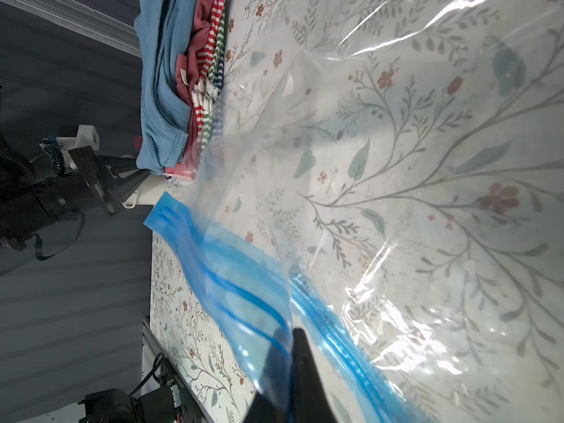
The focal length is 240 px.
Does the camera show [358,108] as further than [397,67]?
Yes

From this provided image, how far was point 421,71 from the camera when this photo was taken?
0.153 m

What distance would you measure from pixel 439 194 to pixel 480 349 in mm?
84

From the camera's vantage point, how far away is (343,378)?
0.645 ft

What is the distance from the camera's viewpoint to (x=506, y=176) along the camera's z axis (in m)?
0.120

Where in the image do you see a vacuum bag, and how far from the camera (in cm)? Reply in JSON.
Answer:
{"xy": [405, 165], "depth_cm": 16.0}

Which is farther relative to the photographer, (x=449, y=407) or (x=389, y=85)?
(x=389, y=85)

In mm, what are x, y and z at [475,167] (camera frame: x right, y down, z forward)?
(111, -24, 130)

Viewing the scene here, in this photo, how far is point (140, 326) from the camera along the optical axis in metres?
0.699

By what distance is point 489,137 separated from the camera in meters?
0.126

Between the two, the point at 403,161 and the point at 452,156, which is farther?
the point at 403,161

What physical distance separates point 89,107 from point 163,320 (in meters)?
0.515

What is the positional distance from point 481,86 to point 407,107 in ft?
0.133

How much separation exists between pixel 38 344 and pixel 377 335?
0.765m

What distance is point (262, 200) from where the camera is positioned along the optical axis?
0.932 ft

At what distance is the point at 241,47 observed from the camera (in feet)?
1.068

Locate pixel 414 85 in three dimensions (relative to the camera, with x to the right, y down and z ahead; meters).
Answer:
(0.090, -0.080, 0.156)

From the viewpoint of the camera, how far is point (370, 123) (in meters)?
0.180
